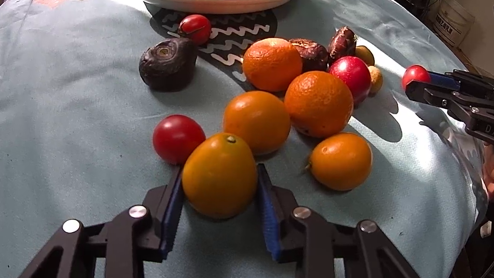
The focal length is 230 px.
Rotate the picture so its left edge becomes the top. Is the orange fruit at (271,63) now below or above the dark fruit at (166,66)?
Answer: Below
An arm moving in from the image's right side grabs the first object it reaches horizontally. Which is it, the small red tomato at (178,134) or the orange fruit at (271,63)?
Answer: The orange fruit
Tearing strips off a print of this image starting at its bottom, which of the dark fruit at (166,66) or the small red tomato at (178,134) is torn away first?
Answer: The small red tomato
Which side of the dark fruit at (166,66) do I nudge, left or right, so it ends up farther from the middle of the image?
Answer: Right
